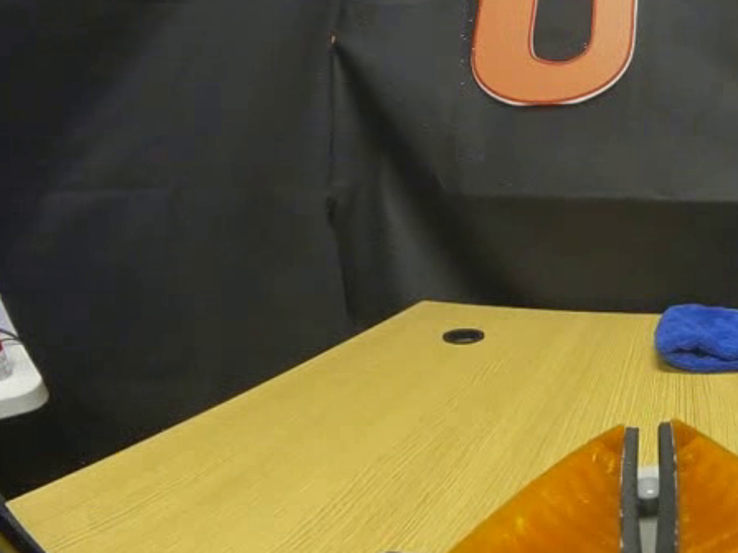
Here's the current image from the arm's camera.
| depth reading for the spot at pixel (563, 268) | 0.739 m |
| closer one (the spot at pixel (638, 408), the spot at pixel (197, 179)) | the spot at pixel (638, 408) |
| proximity winner the spot at pixel (674, 51) vs the spot at pixel (715, 453) | the spot at pixel (715, 453) |
| the spot at pixel (430, 314) z-depth | 0.788 m |
| the spot at pixel (453, 47) z-depth | 0.809 m |
